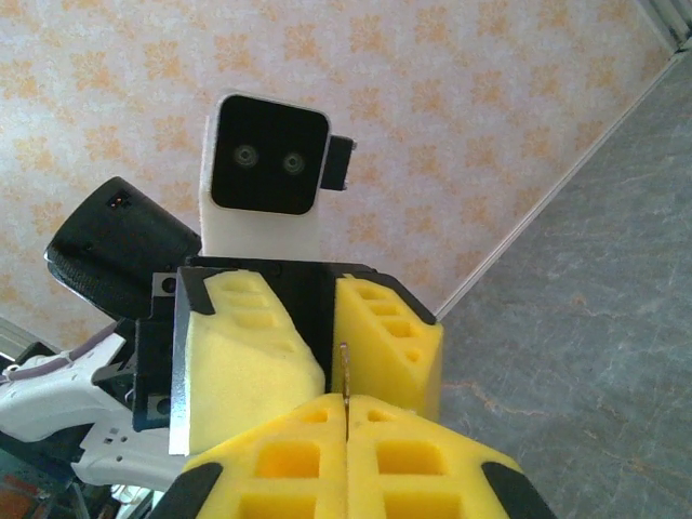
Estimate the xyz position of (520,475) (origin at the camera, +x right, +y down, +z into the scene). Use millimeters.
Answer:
(25, 32, 61)

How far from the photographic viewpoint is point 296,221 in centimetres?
17.6

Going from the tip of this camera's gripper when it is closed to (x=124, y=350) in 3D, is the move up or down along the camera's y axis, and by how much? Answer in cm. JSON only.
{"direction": "down", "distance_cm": 3.1}

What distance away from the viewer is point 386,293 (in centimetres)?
15.0

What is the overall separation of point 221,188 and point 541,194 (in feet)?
2.171

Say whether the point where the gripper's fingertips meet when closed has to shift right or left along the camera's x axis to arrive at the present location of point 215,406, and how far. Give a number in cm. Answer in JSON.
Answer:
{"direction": "left", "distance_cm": 3.2}

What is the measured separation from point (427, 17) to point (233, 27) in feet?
0.893

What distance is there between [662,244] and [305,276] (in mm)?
411

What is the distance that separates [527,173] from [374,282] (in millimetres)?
620

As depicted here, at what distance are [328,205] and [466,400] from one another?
0.346m

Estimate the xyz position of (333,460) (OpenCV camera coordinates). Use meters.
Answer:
(-0.003, 0.031, 0.065)

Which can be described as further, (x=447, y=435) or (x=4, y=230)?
(x=4, y=230)

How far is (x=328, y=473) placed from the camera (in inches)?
2.42

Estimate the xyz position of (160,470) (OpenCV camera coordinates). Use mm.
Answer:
(-182, 206, 402)

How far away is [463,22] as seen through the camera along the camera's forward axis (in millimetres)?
606

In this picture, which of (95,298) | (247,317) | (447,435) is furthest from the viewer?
(95,298)

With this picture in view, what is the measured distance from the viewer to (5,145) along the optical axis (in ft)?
1.873

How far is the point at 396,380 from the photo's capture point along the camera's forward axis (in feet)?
0.360

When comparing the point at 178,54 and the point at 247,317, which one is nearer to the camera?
the point at 247,317

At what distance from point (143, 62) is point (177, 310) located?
22.35 inches

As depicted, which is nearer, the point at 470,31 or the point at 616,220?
the point at 616,220

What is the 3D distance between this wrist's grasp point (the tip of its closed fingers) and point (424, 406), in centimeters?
1.9

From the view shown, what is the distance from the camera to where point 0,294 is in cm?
63.1

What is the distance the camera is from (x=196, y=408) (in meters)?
0.099

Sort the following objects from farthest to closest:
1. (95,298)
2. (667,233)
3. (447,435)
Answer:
(667,233) > (95,298) > (447,435)

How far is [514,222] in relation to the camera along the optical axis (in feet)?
2.343

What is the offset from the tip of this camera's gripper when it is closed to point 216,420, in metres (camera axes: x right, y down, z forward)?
(-0.031, 0.003, 0.004)
